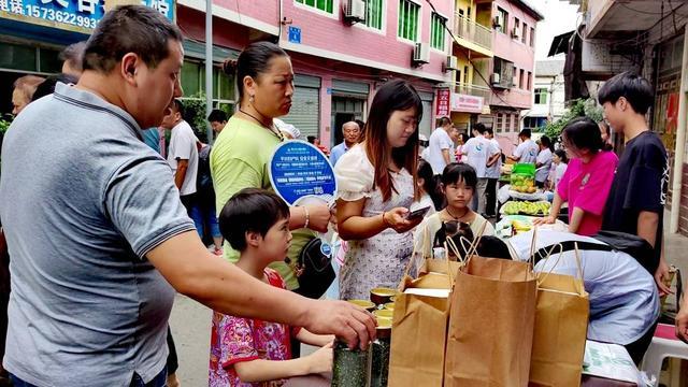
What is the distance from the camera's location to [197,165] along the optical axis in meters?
6.11

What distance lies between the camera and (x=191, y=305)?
4848 mm

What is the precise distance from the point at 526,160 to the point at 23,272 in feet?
35.4

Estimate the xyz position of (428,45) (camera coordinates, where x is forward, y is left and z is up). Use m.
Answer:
(19.02, -2.90, 5.09)

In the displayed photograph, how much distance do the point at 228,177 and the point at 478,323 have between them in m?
1.26

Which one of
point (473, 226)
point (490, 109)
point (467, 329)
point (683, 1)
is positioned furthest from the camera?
point (490, 109)

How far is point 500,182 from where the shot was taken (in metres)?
10.4

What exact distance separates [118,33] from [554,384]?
53.1 inches

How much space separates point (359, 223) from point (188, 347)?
2.17 m

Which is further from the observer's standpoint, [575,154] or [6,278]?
[575,154]

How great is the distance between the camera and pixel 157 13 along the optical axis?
1.37 meters

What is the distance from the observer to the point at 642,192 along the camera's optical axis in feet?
9.93

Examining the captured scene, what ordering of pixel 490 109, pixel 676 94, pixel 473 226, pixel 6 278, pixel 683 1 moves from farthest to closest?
pixel 490 109, pixel 676 94, pixel 683 1, pixel 473 226, pixel 6 278

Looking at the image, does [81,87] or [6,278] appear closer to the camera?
[81,87]

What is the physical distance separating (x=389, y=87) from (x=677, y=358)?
71.7 inches

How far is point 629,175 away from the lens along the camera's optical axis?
309cm

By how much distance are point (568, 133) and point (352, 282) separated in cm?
218

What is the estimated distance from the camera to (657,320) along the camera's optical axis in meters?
2.31

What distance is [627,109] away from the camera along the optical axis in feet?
10.5

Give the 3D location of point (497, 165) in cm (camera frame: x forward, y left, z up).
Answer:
(976, -270, 50)

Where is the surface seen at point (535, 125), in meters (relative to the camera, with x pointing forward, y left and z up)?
(47.62, -16.53, 5.88)

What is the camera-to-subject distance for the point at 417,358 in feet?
4.42
